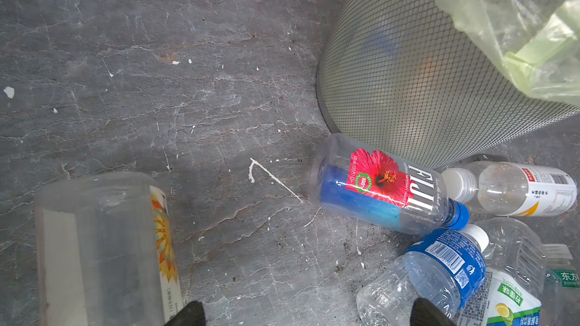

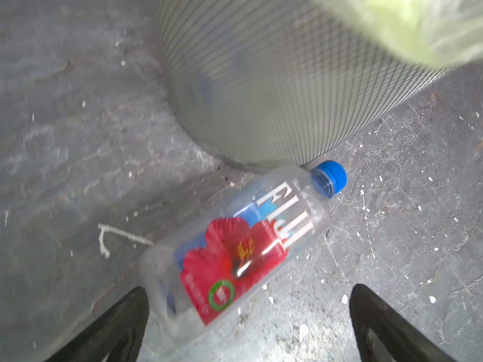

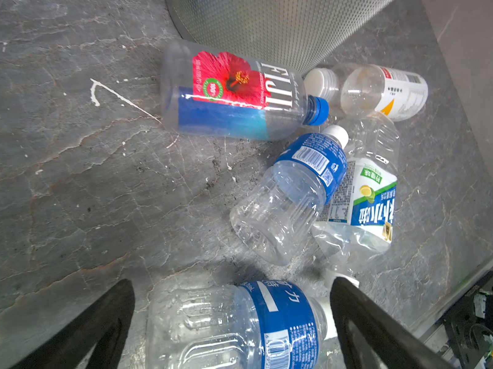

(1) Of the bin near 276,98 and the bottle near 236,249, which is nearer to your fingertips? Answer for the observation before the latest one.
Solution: The nearer one: the bottle.
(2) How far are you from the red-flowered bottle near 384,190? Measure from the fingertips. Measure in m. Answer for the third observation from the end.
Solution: 0.14 meters from the fingertips.
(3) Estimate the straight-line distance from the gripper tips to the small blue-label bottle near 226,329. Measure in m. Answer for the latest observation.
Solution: About 0.06 meters straight-line.
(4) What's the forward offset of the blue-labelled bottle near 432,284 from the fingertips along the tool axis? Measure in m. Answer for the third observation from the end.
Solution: About 0.08 meters.
